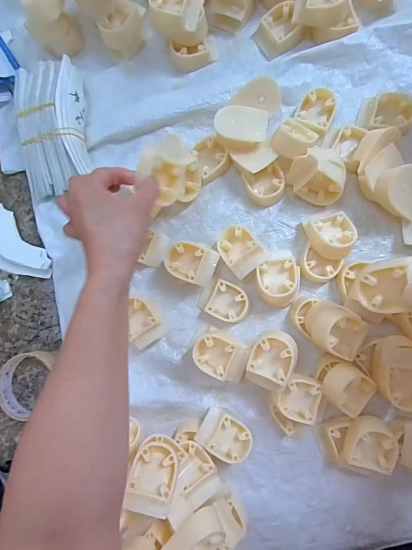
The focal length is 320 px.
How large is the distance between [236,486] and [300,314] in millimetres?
219

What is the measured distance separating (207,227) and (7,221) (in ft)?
0.920

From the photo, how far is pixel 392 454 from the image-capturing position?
0.344m

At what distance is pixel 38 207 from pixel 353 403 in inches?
18.24

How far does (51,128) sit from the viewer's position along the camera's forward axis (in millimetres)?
408

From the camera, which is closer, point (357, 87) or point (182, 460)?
point (182, 460)

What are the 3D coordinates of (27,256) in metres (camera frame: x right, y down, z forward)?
(-0.240, -0.025, 0.428)

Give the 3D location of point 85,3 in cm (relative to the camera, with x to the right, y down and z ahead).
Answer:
(-15.5, -34.9, 41.0)

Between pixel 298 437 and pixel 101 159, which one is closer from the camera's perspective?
pixel 298 437

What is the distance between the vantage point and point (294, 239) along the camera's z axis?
40.6 centimetres

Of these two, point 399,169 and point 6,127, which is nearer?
point 399,169

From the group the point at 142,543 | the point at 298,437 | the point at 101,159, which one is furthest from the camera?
the point at 101,159

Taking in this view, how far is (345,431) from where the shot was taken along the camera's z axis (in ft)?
1.188

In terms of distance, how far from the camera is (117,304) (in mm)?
260

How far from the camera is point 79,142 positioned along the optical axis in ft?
1.369

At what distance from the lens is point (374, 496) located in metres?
0.370

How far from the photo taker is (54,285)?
436 millimetres

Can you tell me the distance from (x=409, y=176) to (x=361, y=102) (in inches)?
5.15

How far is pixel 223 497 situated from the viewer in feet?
1.220

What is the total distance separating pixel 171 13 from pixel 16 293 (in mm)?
412

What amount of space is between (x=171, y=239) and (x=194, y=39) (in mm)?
256

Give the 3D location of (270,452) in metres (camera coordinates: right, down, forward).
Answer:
(0.079, 0.217, 0.389)

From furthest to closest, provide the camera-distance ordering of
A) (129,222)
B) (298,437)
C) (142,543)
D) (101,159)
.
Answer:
1. (101,159)
2. (298,437)
3. (142,543)
4. (129,222)
